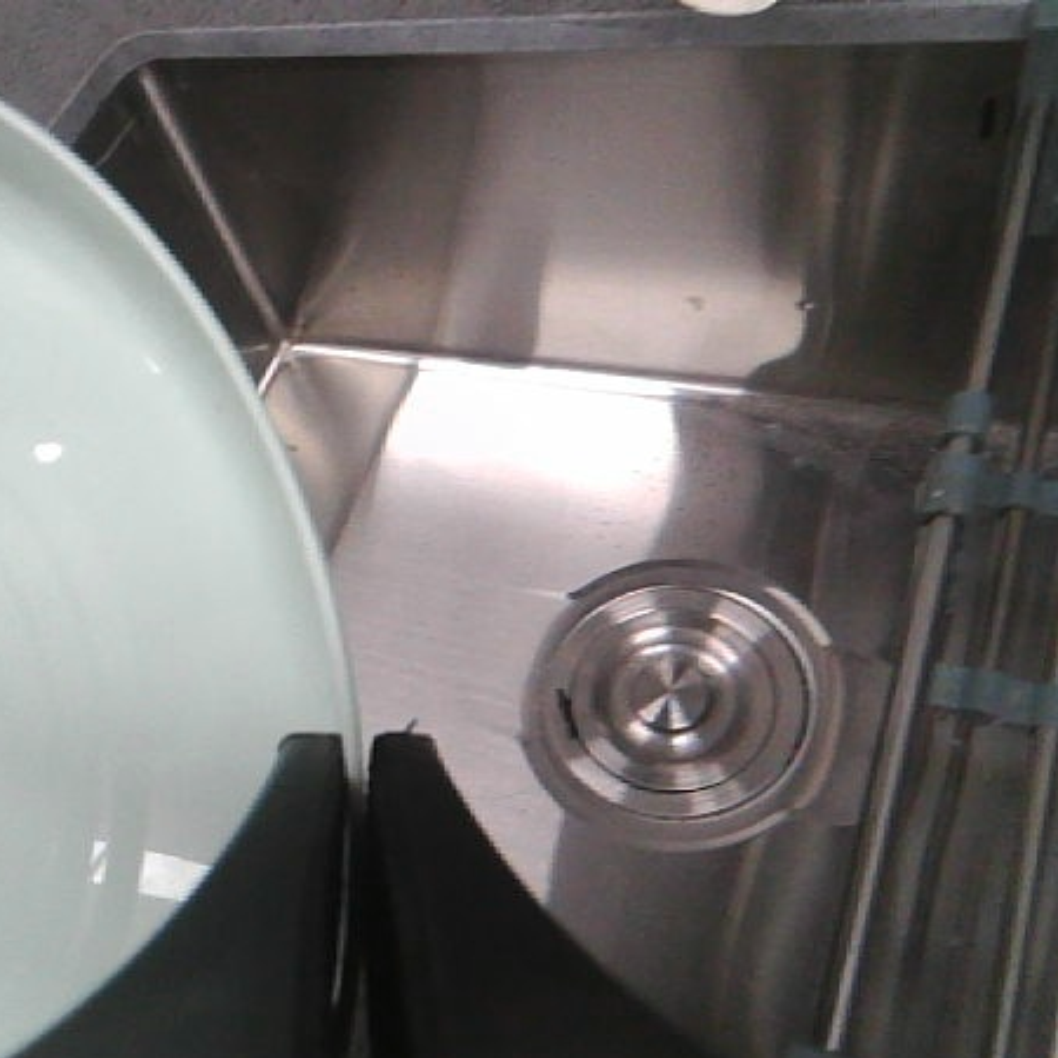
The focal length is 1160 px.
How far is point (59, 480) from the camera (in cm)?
17.1
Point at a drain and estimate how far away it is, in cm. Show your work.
Pixel: (682, 706)
Edge pixels: (534, 672), (830, 738)
Apparent size = sqrt((830 - 534)**2 + (738 - 672)**2) = 303 px
Actual size ~ 12.9 cm
Depth = focal length * actual size / apparent size = 1160 * 12.9 / 303 = 49.4 cm
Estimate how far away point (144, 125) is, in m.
0.575
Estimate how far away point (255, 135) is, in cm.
59.0
